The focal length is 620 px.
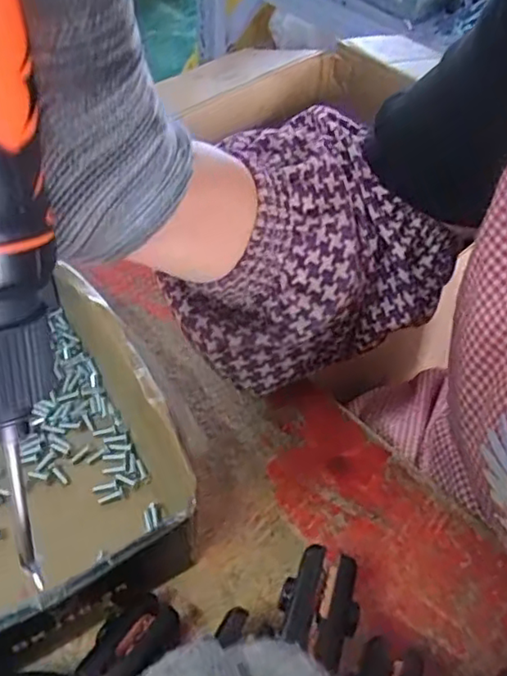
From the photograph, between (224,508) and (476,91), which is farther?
(224,508)

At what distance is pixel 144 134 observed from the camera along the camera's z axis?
17.5 cm

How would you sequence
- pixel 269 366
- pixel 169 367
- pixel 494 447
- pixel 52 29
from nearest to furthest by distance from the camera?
pixel 52 29 → pixel 494 447 → pixel 269 366 → pixel 169 367

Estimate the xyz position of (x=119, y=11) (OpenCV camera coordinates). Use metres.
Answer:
(-0.033, -0.080, 0.145)

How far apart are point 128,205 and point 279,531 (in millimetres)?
207

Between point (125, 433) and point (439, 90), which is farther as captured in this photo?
point (125, 433)

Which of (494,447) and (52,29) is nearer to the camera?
(52,29)

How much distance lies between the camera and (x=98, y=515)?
1.102ft

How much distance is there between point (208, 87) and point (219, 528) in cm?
58.6

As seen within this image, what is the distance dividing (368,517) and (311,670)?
0.16 metres

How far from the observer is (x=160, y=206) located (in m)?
0.20

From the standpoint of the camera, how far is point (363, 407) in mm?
509

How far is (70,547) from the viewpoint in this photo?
333 mm

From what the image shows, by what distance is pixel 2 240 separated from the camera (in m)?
0.16

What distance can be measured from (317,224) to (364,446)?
14.7 centimetres

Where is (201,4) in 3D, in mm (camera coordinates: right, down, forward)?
(-126, -807, 1435)

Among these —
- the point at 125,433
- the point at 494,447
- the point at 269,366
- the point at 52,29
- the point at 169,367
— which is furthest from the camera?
the point at 169,367

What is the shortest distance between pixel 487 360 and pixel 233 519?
0.15 metres

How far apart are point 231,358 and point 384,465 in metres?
0.11

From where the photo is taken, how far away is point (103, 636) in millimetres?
279

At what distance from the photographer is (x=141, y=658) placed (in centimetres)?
26.9

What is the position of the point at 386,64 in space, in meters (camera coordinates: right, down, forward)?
(0.179, -0.368, 0.799)

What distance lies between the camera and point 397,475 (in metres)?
0.35
